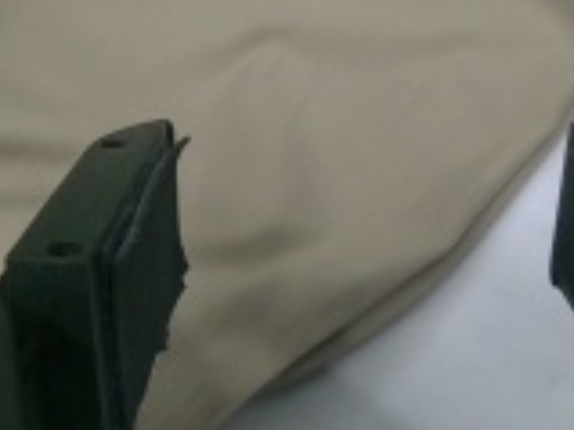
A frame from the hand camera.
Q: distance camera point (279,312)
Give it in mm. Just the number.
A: 151
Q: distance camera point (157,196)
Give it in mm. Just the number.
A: 91
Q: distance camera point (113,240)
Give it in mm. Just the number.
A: 77
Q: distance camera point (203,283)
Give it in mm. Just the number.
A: 156
